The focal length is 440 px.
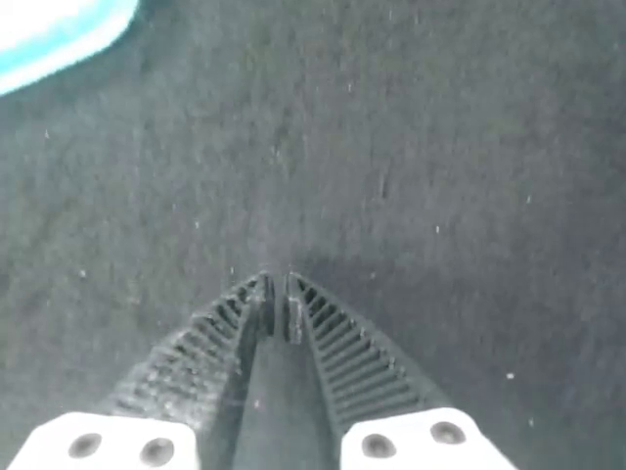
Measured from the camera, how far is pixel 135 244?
15.4 centimetres

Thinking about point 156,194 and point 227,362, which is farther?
point 156,194

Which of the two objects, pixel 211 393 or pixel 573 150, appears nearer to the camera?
pixel 211 393

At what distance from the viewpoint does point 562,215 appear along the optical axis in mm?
150

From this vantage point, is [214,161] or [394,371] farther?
[214,161]

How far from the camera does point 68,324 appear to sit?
5.96 inches

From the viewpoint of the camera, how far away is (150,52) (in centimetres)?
16.0

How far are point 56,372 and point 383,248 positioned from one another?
11.8cm

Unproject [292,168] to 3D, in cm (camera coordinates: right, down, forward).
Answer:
(-0.5, -2.2, 15.5)

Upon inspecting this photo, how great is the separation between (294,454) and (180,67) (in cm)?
13.7

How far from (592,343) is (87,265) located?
17.1 cm

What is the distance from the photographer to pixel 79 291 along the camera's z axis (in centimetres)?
15.3

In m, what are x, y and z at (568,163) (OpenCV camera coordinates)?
(0.089, -0.023, 0.151)

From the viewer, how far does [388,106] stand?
0.510 ft

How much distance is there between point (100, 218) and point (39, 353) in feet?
0.163

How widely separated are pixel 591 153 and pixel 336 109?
88mm

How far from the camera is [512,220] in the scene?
0.493 feet

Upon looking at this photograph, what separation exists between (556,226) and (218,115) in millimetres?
122

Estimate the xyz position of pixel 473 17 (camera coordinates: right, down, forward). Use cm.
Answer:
(5.8, -7.5, 15.6)

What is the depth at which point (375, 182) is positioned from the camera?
0.504 feet

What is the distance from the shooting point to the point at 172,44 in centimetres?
16.1
